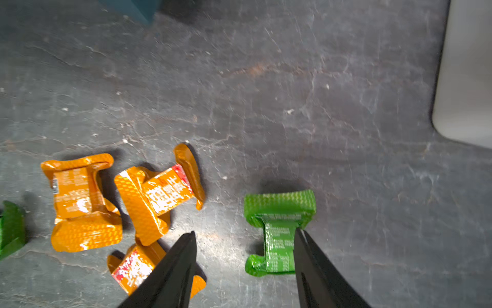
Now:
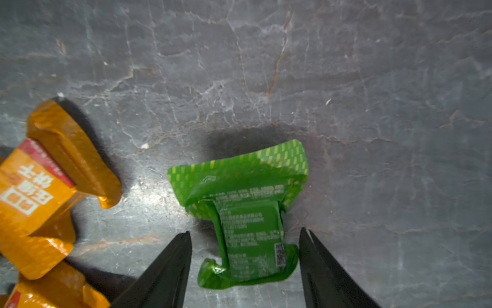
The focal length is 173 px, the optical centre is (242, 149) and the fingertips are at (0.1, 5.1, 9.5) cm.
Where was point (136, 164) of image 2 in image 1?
[217, 187]
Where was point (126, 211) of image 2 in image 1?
[204, 215]
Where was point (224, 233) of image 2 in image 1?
[266, 238]
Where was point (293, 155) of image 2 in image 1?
[308, 198]
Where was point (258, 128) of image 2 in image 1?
[290, 180]
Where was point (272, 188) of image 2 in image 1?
[294, 216]
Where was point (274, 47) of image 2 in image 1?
[304, 139]
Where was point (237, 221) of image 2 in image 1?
[274, 231]
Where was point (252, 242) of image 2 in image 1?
[281, 246]
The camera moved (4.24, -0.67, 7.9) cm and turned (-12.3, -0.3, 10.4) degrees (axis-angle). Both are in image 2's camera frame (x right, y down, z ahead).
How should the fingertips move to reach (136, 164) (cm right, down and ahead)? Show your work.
Match in image 1: (217, 187)
Lens distortion: small
With the camera's turn undone = (217, 187) rotated by (12.3, 0.3, -10.4) degrees = (222, 153)
Disparity in x = 222 - 136 = 86 px
Pixels from centre = 222 - 242 = -20 px
Depth = (focal length * move right - pixels from centre * move ahead) / disparity = (173 * 4.24 - (-20) * 7.9) / 86 = (733.52 - (-158)) / 86 = 891.52 / 86 = 10.4 cm
Right of the camera = (x - centre x) * depth / focal length = (136 - 242) * 10.4 / 173 = -6.4 cm
Down from the camera = (y - centre y) * depth / focal length = (164 - 149) * 10.4 / 173 = 0.9 cm
Offset = (right, down, depth) - fingertips = (-6.4, 0.9, 10.4) - (0.1, 5.1, 9.5) = (-6.5, -4.2, 0.9) cm
Between the fingers? no
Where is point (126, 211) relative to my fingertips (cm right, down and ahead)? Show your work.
Match in image 1: (204, 215)
Lens distortion: small
With the camera's turn undone = (204, 215) rotated by (12.3, 0.3, -10.4) degrees = (216, 180)
Disparity in x = 216 - 126 = 90 px
Pixels from centre = 216 - 242 = -26 px
Depth = (focal length * move right - pixels from centre * move ahead) / disparity = (173 * 4.24 - (-26) * 7.9) / 90 = (733.52 - (-205.4)) / 90 = 938.92 / 90 = 10.4 cm
Right of the camera ≈ -7.0 cm
Down from the camera ≈ 3.5 cm
Offset = (right, down, depth) - fingertips = (-7.0, 3.5, 10.4) - (0.1, 5.1, 9.5) = (-7.1, -1.6, 0.9) cm
Between the fingers? no
